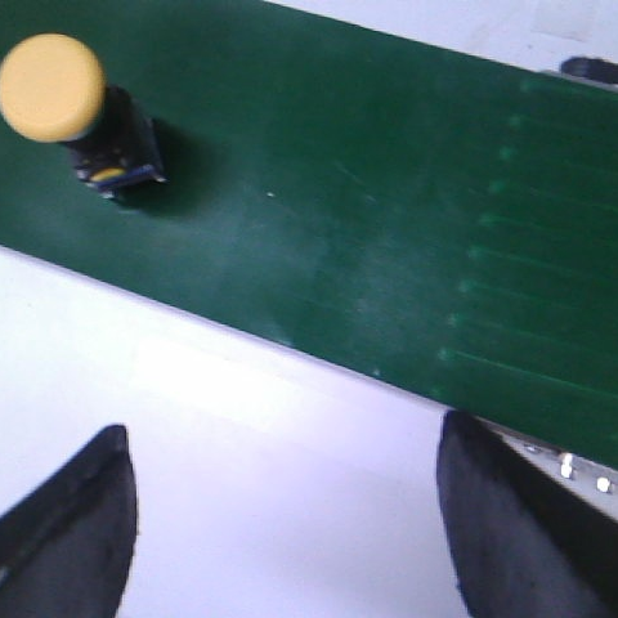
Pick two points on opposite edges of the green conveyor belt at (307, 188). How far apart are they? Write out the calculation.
Real span ≈ 14.4 cm
Opposite edges: (255, 333), (365, 31)
Apparent span = √((365 − 255)² + (333 − 31)²) = 321 px
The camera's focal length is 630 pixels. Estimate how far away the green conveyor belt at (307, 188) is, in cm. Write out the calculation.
Depth = focal length × real span / apparent span = 630 × 14.4 / 321 = 28.3 cm
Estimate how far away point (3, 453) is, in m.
0.355
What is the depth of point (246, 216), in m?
0.282
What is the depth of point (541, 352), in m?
0.258
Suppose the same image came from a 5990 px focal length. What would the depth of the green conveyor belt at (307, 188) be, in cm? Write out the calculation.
Depth = focal length × real span / apparent span = 5990 × 14.4 / 321 = 268.7 cm
